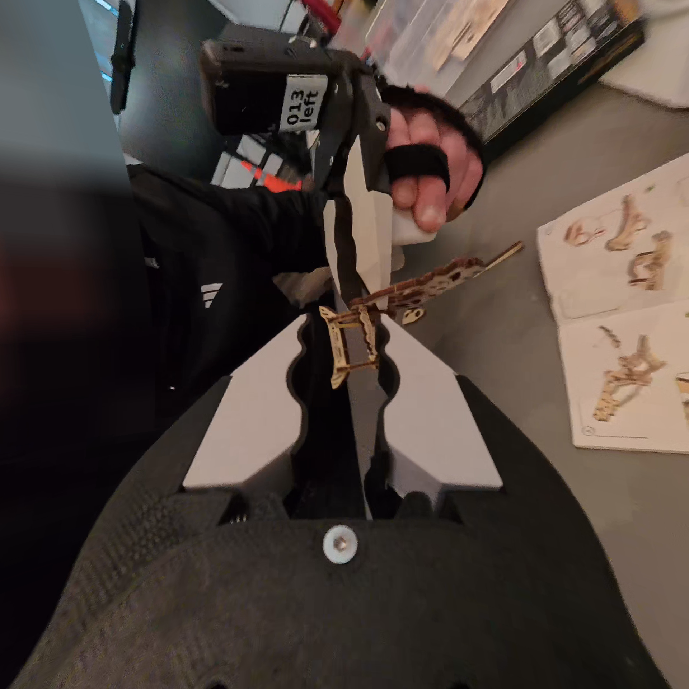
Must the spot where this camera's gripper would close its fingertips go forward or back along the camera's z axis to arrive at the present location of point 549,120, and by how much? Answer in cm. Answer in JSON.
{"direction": "forward", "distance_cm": 12.7}

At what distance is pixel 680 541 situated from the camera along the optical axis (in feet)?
0.483

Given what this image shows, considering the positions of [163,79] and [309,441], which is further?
[163,79]

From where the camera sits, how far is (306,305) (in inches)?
23.72

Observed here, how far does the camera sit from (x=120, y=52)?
96.79 inches

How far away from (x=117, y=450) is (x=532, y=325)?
1.313 feet

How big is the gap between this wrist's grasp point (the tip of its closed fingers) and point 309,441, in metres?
0.292

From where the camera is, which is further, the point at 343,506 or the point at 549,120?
the point at 343,506

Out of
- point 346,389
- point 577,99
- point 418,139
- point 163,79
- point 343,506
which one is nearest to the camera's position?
point 418,139

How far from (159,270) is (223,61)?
0.746 feet

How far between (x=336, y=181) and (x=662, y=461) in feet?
0.861

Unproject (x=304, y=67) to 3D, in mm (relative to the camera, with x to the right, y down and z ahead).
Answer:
(-26, -175, 183)

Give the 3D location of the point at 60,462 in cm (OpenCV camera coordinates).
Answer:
(-25.0, 10.4, 25.5)

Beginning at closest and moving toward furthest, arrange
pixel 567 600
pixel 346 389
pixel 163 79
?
1. pixel 567 600
2. pixel 346 389
3. pixel 163 79

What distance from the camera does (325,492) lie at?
0.396 metres

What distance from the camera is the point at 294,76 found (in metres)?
0.183

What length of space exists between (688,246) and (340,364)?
217 mm

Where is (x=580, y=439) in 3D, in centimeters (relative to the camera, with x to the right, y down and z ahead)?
(15.5, 6.2, 19.0)

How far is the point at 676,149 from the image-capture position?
0.640 feet

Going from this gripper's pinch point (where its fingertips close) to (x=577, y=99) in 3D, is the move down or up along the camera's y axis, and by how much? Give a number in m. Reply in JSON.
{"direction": "up", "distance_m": 0.208}

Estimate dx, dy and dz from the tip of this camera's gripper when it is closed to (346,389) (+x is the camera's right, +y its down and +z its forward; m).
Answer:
(0.002, 0.083, 0.279)

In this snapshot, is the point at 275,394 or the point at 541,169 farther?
the point at 541,169

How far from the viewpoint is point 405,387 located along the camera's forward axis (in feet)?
0.291

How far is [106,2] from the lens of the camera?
2987mm

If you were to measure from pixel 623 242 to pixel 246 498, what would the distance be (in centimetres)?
26.3

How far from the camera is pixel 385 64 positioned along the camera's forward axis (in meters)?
0.539

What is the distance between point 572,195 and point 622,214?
0.062m
